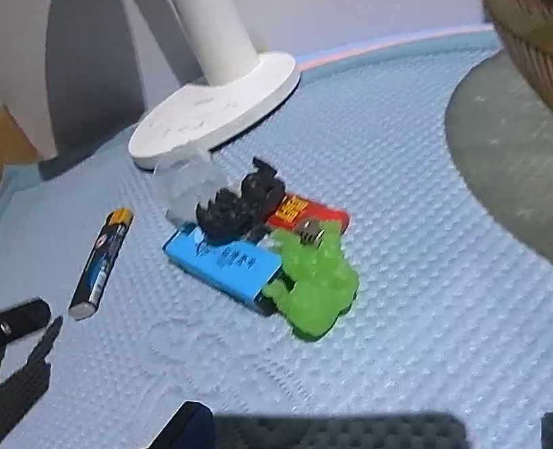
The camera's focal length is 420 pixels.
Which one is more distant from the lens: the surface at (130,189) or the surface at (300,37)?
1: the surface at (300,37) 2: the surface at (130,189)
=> 1
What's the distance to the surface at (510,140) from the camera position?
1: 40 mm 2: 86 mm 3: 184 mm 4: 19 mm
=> 3
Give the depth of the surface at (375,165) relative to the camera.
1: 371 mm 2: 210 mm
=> 2
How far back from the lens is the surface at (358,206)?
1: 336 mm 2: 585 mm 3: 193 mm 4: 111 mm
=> 3
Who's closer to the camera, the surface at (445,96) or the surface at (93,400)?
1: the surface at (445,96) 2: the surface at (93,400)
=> 2
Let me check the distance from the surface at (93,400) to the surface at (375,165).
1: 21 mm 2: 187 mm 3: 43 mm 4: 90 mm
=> 2
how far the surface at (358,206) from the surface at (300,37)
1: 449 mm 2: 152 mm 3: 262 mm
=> 3
